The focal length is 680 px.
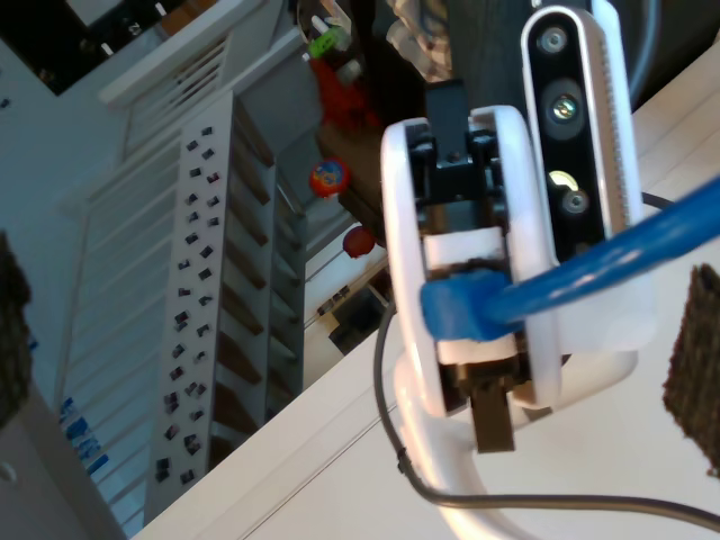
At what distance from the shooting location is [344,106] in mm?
3627

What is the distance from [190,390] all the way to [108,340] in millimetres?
749

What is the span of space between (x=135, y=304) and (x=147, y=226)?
1.445ft

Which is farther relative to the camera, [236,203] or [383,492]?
[236,203]

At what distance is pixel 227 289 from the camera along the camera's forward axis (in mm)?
3334

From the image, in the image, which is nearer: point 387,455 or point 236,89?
point 387,455

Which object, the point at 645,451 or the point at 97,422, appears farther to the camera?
the point at 97,422

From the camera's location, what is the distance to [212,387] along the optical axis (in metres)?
2.905

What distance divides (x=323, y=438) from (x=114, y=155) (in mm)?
2880

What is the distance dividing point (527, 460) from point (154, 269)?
8.489ft

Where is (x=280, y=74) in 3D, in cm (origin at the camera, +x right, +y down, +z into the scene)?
(-49.5, -109.0, 388.9)

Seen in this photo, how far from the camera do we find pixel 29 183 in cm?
370.4

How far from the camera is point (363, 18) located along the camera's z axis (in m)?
2.854

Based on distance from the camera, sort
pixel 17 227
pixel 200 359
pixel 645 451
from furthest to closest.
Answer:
pixel 17 227
pixel 200 359
pixel 645 451

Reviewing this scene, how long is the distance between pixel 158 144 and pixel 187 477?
1.934m

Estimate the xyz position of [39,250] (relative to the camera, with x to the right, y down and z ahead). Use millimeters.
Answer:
(-1787, -94, 3761)

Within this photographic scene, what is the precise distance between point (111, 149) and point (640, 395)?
10.965 ft

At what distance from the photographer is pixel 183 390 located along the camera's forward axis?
2.924 metres

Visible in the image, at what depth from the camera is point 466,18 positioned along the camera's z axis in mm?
1045

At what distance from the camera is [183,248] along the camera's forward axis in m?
3.377

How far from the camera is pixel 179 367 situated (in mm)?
2996

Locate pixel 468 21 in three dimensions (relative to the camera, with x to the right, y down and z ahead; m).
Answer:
(0.152, -0.372, 1.044)

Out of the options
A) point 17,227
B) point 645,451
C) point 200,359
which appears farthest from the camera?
point 17,227
